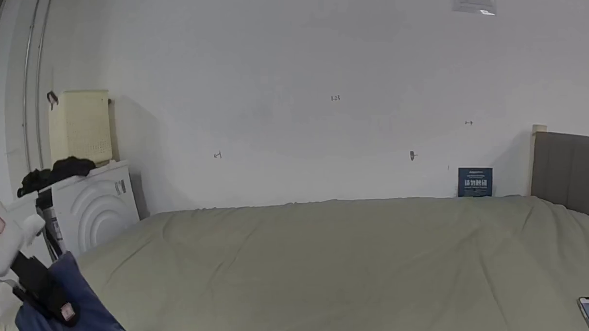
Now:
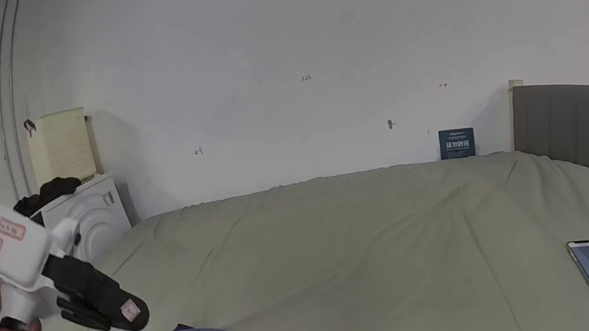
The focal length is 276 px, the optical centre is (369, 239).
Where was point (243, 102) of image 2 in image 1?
[270, 113]
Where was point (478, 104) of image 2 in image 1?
[500, 145]
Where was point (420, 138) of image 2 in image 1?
[439, 172]
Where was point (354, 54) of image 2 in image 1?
[385, 81]
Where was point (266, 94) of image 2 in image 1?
[293, 109]
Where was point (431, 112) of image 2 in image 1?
[453, 147]
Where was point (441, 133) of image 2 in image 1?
[461, 170]
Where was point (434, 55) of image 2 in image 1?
[463, 92]
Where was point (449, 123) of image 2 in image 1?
[470, 161]
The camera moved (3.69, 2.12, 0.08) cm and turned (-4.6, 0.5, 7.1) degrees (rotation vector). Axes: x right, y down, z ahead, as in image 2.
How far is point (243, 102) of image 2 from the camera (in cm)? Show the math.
In image 1: (270, 113)
Lens distortion: too large to triangulate
Depth by eye: about 113.5 cm
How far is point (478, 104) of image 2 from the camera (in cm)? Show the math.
In image 1: (500, 145)
Lens distortion: too large to triangulate
Depth by eye: about 116.0 cm
